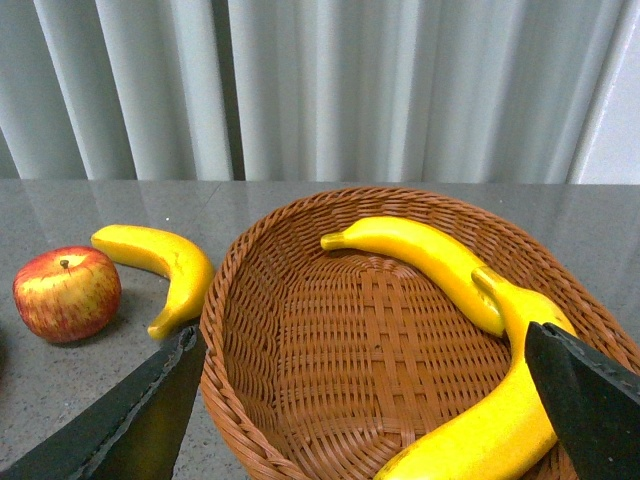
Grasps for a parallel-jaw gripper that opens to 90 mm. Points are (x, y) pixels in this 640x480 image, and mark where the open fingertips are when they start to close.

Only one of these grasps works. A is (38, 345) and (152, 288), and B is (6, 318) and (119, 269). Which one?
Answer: B

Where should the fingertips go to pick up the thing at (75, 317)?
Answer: [[8, 319], [125, 274]]

